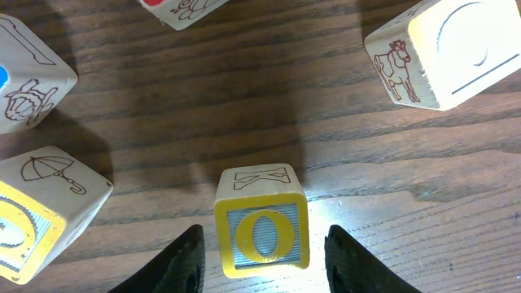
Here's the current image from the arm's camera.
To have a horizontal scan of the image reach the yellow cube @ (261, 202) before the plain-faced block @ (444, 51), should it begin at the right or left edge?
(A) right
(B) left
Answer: B
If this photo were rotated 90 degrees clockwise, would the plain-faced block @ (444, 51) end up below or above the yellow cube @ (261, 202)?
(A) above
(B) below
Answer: B
